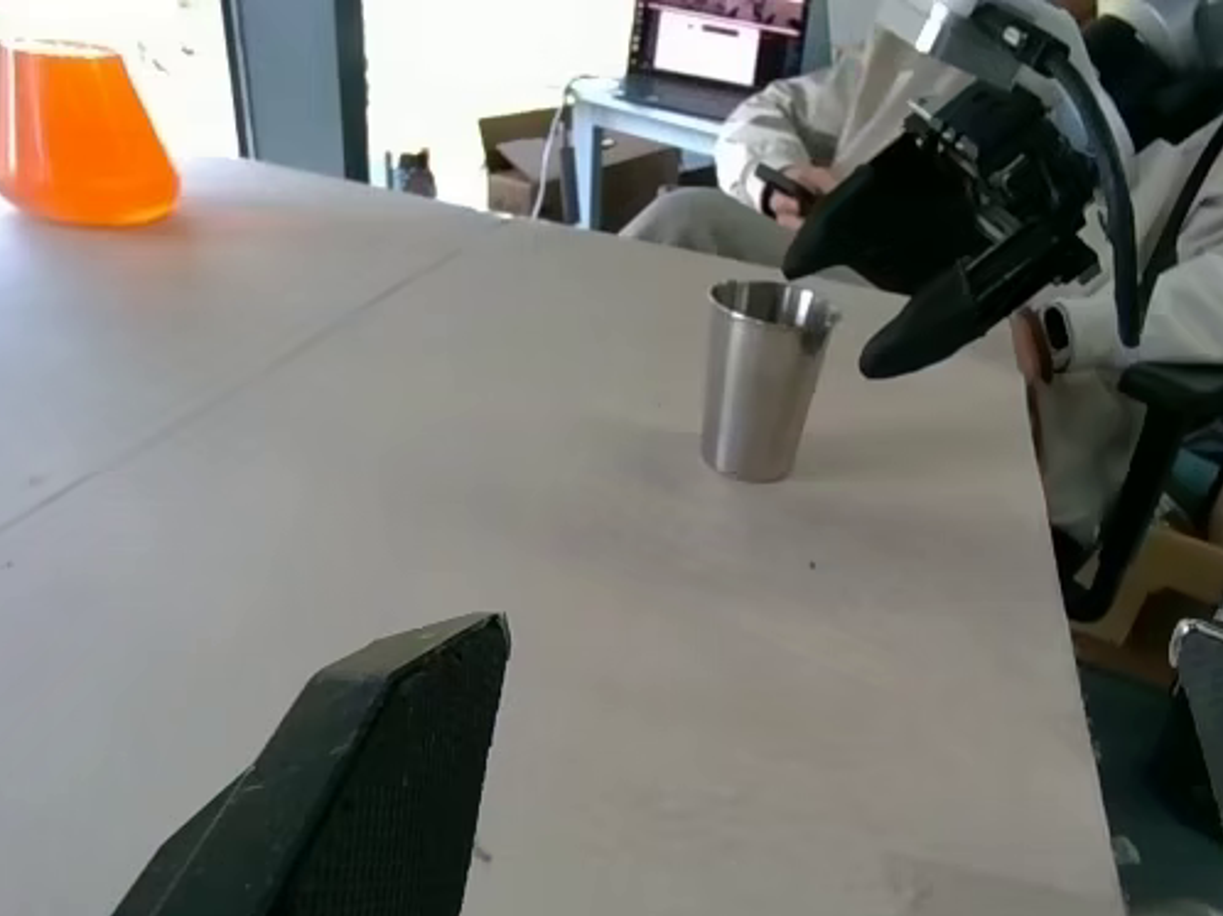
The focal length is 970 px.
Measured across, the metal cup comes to 4.4 centimeters.
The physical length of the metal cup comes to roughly 8.5 centimeters.
